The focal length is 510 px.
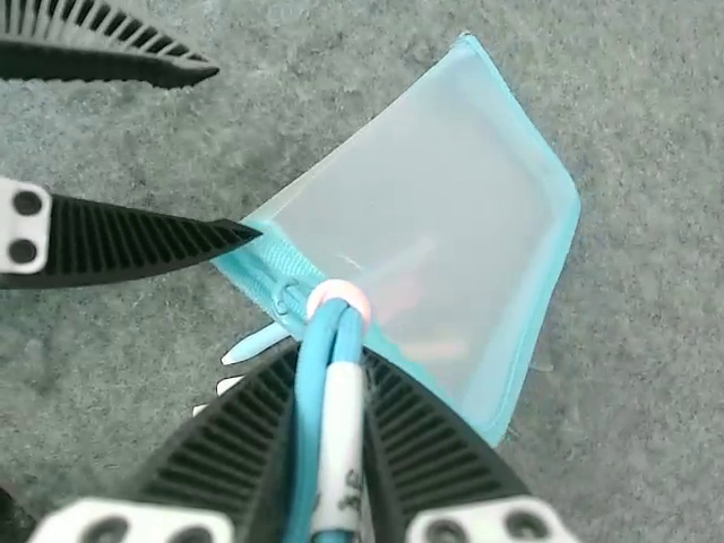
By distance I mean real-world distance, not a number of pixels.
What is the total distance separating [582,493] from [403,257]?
7.57 inches

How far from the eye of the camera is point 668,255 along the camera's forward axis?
1.095ft

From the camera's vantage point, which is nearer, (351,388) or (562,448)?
(351,388)

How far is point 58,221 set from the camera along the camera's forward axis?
4.65 inches

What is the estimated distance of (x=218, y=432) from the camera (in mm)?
94

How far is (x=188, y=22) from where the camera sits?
288mm

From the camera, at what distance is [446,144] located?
0.910 ft

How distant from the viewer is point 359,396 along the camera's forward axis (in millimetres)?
110

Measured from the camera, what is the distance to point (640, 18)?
33.7 cm

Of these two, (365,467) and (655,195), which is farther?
(655,195)

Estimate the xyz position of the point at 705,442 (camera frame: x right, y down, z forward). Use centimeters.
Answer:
(21.8, 11.2, 33.5)

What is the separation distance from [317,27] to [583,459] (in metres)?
0.308

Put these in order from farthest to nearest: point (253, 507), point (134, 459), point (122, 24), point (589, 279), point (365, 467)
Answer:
point (589, 279) → point (134, 459) → point (122, 24) → point (365, 467) → point (253, 507)

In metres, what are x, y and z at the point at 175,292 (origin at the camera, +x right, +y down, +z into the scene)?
(-0.108, 0.011, 0.281)

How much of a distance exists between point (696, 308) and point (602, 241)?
8.0 cm

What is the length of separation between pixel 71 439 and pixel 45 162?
5.81 inches

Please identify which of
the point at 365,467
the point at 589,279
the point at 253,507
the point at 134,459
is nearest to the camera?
the point at 253,507

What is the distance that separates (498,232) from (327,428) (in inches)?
7.93

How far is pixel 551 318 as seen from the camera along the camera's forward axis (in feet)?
1.045

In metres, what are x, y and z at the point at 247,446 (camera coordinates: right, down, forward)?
(-0.022, 0.031, 0.092)

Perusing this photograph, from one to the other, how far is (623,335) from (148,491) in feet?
1.036

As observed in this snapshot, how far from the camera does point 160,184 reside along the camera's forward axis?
28.2 centimetres

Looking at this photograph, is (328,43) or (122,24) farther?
(328,43)
